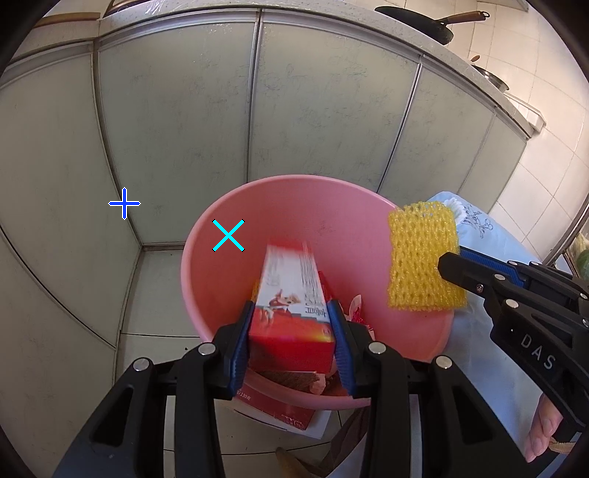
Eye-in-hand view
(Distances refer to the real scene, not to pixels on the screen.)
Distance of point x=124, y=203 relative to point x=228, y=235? That's roughly 54.4 centimeters.
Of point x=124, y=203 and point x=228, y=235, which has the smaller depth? Point x=228, y=235 is closer to the camera.
